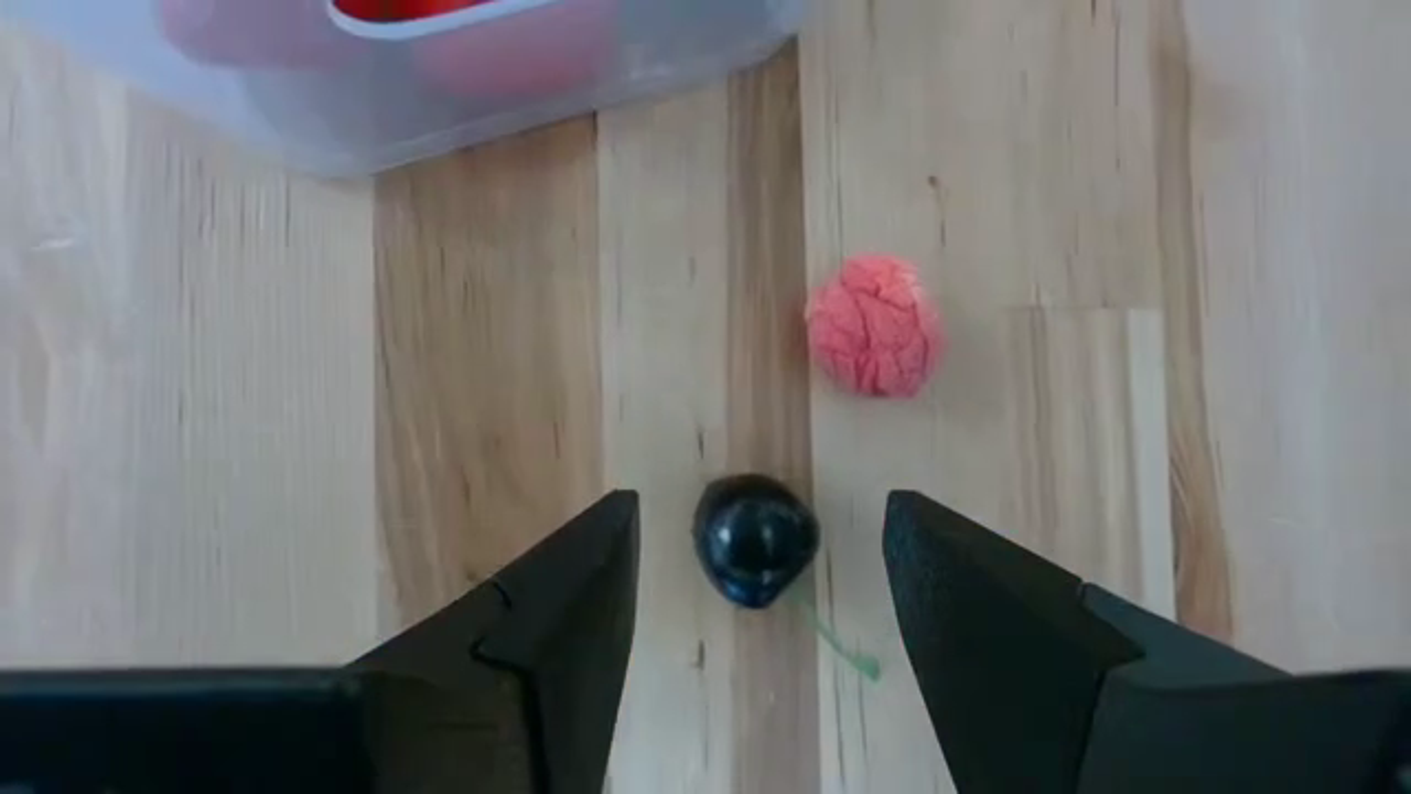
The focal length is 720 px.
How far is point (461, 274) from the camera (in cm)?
13.9
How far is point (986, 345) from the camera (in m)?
0.157
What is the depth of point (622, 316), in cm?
14.4
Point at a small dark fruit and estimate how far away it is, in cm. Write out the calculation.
Position in the image: (752, 541)
Endpoints: (703, 489), (795, 581)
Span in pixels = √((795 − 703)² + (581 − 489)²) = 130 px
Actual span ≈ 2.5 cm
Depth = focal length × actual span / span in pixels = 720 × 2.5 / 130 = 13.8 cm
